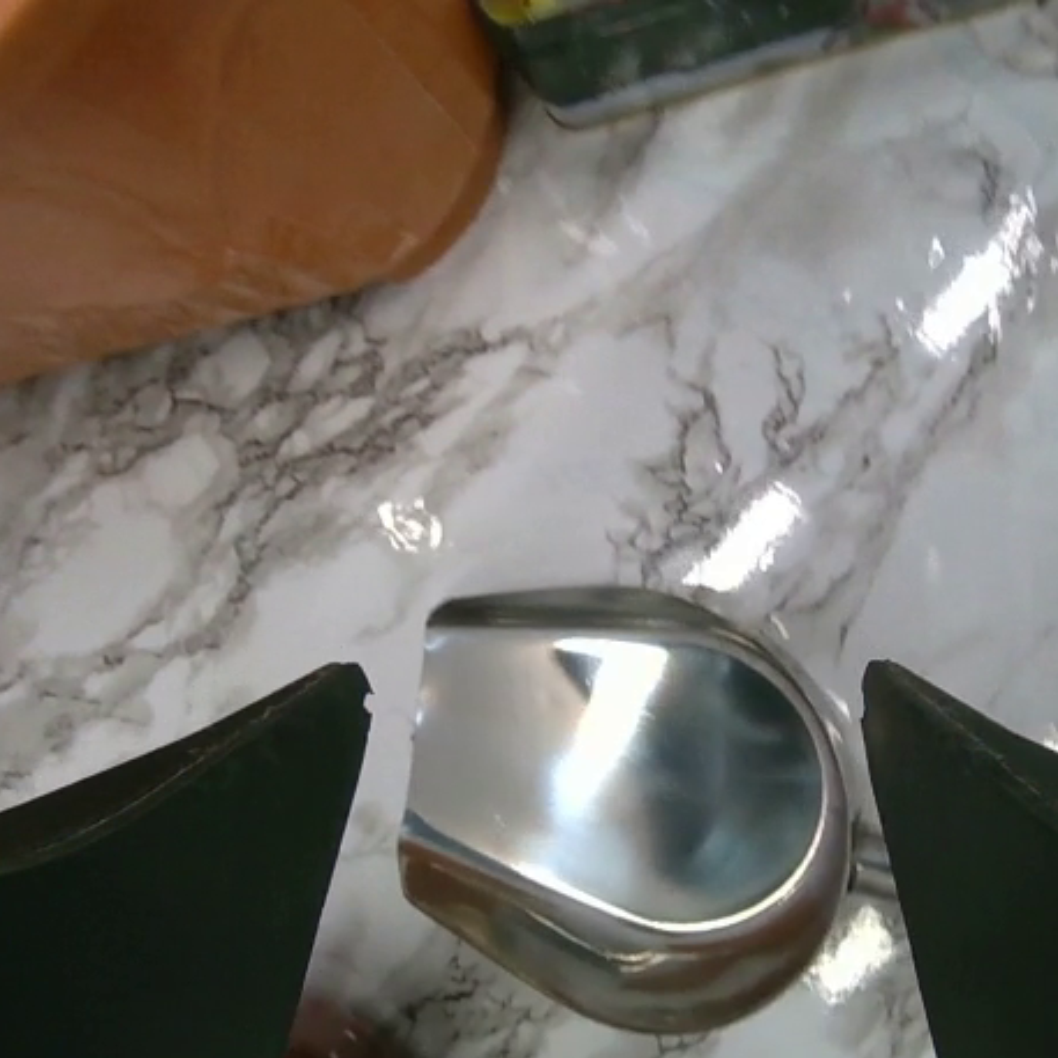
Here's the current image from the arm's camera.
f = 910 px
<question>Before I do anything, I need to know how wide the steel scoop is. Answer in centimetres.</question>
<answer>14.1cm</answer>
